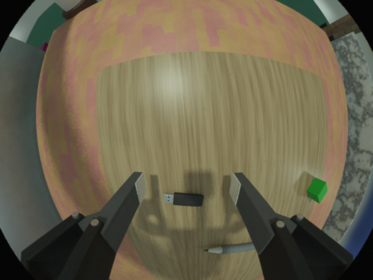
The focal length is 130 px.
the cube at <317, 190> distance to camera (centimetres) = 13.8
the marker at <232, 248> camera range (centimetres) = 15.6
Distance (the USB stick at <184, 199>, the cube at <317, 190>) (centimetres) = 25.3
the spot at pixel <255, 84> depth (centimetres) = 13.9
